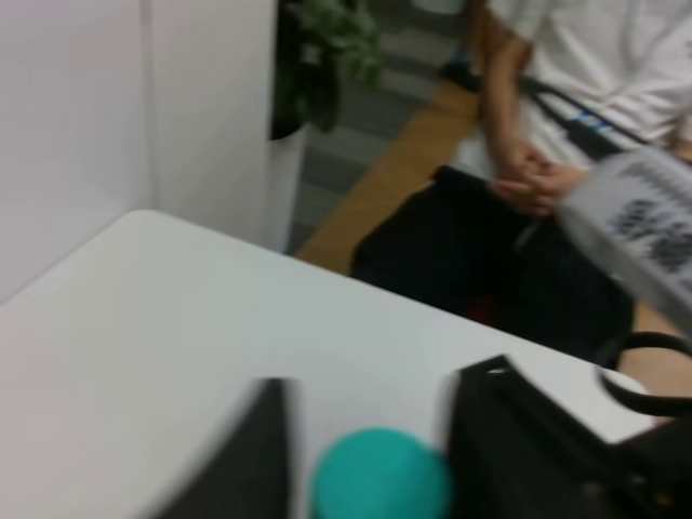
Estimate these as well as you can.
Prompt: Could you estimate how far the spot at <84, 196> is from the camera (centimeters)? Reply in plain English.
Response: Seen from the camera, the spot at <84, 196> lies at a depth of 62.3 centimeters.

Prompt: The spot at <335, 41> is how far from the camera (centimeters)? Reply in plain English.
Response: The z-distance from the camera to the spot at <335, 41> is 140.2 centimeters.

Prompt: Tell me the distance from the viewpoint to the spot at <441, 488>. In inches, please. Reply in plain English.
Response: Seen from the camera, the spot at <441, 488> lies at a depth of 4.0 inches.

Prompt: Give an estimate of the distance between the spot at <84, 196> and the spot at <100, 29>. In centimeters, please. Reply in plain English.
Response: Measured point to point, the spot at <84, 196> and the spot at <100, 29> are 15.2 centimeters apart.

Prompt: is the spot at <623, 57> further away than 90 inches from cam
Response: no

